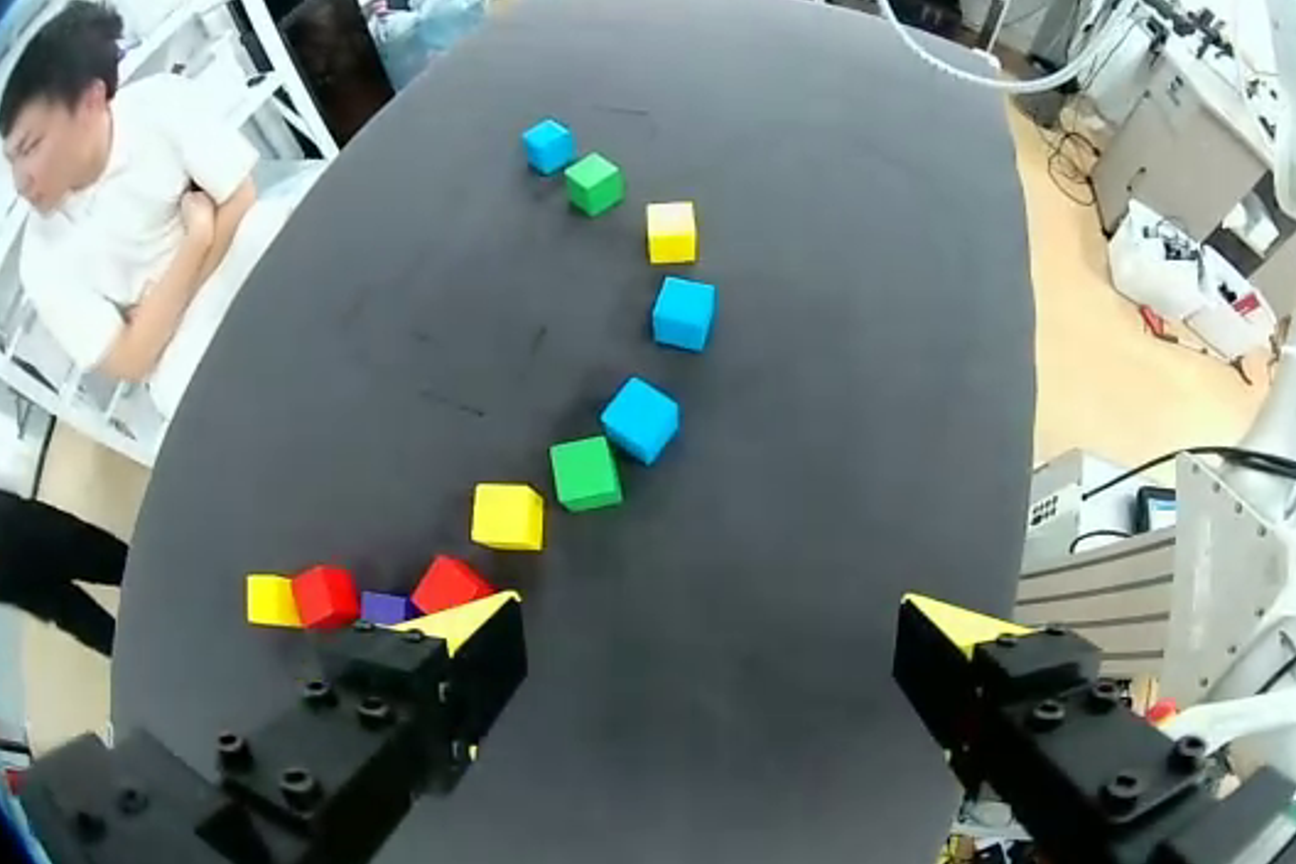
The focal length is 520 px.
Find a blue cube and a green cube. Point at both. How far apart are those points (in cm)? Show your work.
Blue cube: at (644, 416), depth ≈ 26.7 cm
Green cube: at (582, 465), depth ≈ 25.7 cm
Offset across the image ≈ 3.9 cm
Depth offset = 26.7 - 25.7 = 1.0 cm
Straight-line distance = sqrt(offset across the image^2 + depth offset^2) = sqrt(3.9^2 + 1.0^2) = 4.0 cm
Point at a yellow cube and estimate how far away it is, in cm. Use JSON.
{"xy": [506, 511], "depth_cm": 24.5}
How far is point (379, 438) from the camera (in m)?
0.287
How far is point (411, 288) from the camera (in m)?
0.331
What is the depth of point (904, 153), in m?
0.402
